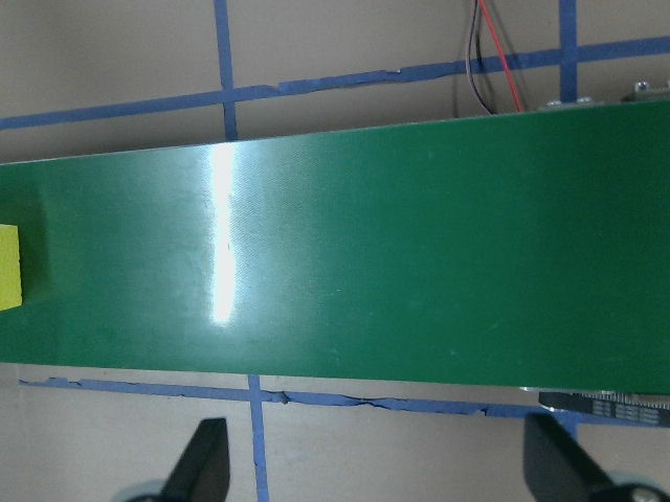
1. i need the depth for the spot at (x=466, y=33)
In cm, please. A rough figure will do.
32 cm
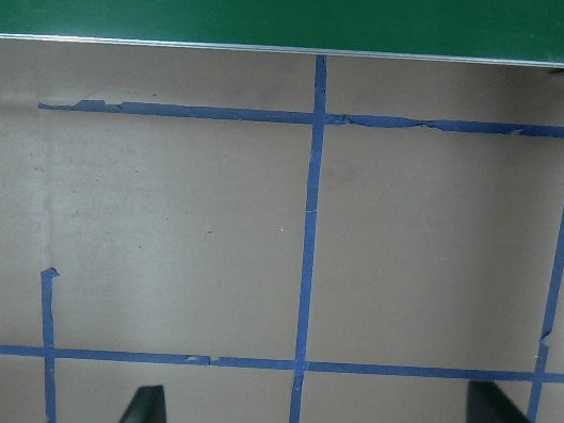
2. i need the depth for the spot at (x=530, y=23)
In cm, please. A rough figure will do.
36 cm
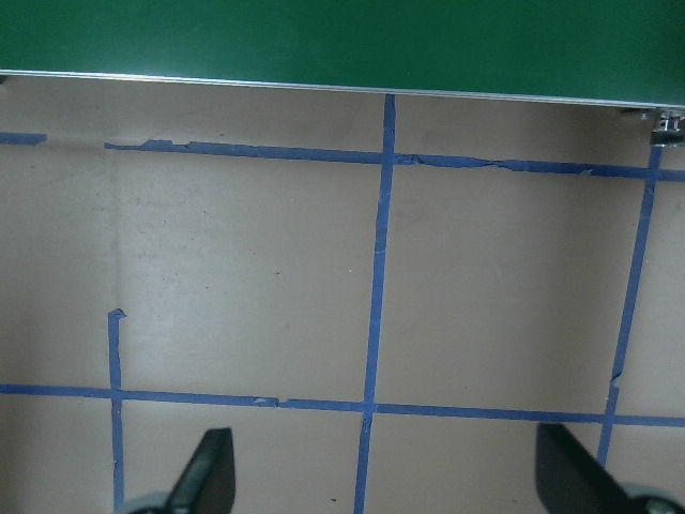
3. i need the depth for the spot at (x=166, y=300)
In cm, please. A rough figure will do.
46 cm
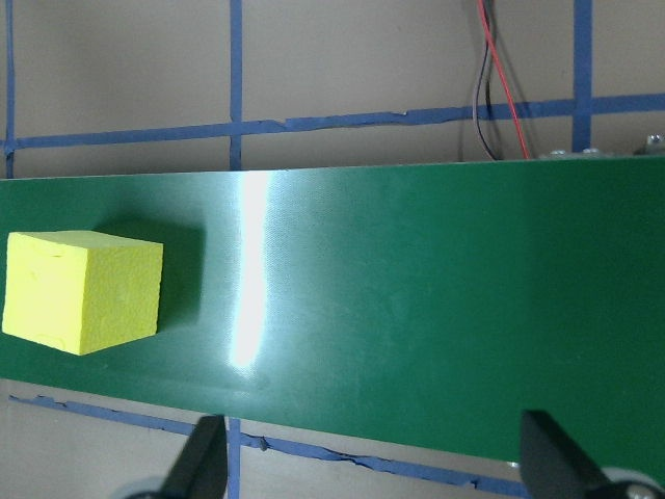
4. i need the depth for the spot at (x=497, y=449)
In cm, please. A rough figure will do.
24 cm
